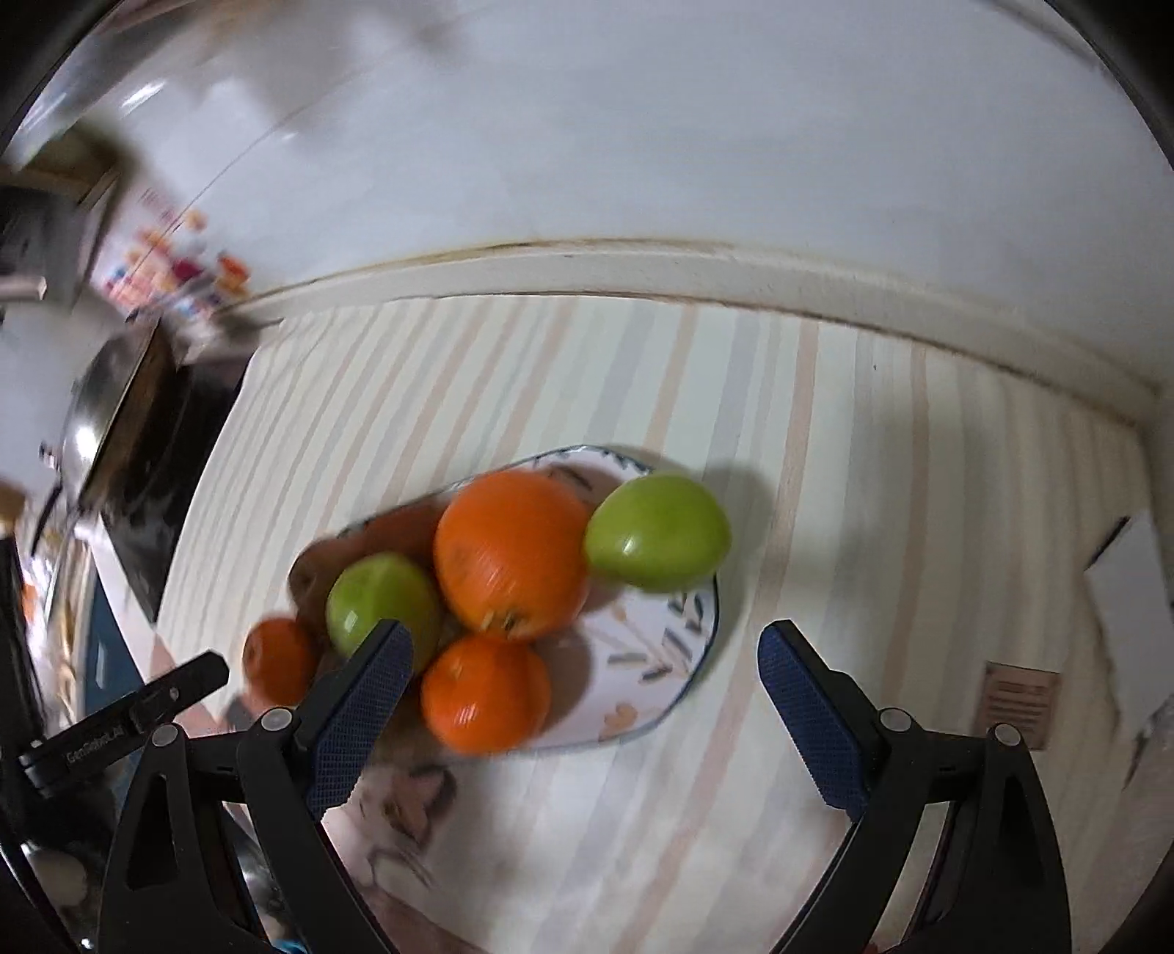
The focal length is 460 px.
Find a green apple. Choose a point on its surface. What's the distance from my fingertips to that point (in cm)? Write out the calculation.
Where the fingertips would meet: pixel (587, 624), depth ≈ 12.9 cm
Green apple: pixel (658, 534), depth ≈ 17.0 cm
Forward = object depth - fingertip depth = 17.0 - 12.9 = 4.1 cm
Right of the fingertips ≈ 2.7 cm
Down from the fingertips ≈ -2.3 cm
Distance = sqrt(forward^2 + right^2 + down^2) = sqrt(4.1^2 + 2.7^2 + (-2.3)^2) = 5.4 cm
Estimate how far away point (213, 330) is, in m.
0.58
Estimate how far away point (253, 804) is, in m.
0.04
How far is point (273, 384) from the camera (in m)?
0.43
